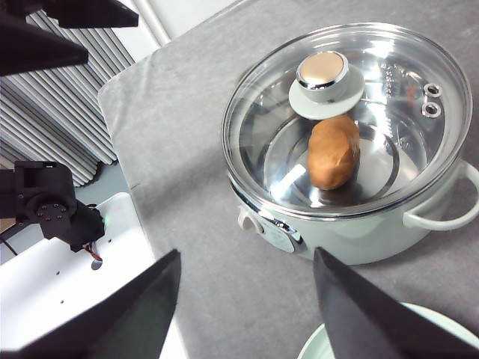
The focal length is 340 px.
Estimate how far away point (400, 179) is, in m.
0.386
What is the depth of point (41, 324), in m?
0.485
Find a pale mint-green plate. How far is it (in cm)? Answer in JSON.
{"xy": [313, 344], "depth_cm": 34.3}
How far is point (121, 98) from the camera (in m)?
0.711
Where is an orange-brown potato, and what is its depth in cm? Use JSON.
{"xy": [333, 151], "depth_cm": 36.3}
